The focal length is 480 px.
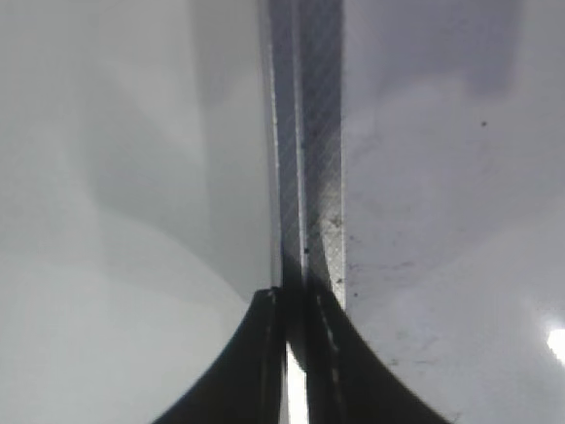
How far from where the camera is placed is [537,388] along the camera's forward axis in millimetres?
154

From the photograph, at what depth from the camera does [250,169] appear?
4.86 inches

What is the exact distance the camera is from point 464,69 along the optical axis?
4.61 inches

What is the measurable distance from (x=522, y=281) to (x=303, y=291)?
0.07m

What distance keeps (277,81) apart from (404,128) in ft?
0.11

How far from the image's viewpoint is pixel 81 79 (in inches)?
4.37

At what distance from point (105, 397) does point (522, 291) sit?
12.6 cm

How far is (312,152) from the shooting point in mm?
119

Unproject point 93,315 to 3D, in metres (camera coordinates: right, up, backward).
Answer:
(-0.051, -0.028, -0.133)

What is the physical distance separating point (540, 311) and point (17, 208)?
148 mm

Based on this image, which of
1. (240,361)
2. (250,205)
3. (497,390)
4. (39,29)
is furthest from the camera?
(497,390)

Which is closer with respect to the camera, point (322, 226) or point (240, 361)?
point (240, 361)

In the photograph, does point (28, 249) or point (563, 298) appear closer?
point (28, 249)

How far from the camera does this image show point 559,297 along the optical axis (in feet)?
0.47

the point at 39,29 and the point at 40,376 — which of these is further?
the point at 40,376

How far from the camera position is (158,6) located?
0.353 ft

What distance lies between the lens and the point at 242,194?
0.412 ft

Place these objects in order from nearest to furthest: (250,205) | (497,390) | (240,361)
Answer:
1. (240,361)
2. (250,205)
3. (497,390)

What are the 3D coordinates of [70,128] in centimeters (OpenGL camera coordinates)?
(-5.0, 2.0, -11.4)

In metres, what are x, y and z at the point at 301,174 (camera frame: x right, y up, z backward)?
(0.005, 0.009, -0.120)

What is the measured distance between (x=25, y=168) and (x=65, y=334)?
0.05 metres

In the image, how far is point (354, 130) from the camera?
119 millimetres

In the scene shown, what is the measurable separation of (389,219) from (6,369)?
0.369 feet
